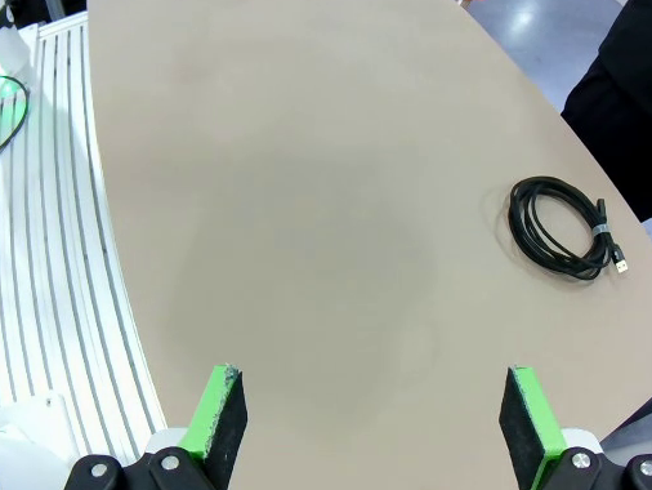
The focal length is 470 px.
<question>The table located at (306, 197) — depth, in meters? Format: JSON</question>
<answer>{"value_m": 0.485}</answer>
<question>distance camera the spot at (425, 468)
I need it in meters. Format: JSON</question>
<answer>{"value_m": 0.363}</answer>
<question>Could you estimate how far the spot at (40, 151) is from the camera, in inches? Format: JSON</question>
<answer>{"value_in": 26.5}</answer>
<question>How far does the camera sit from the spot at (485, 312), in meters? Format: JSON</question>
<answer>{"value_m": 0.438}</answer>
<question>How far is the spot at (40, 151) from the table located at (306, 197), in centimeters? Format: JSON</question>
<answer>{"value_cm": 51.2}</answer>
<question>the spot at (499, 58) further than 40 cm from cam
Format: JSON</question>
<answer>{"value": true}</answer>
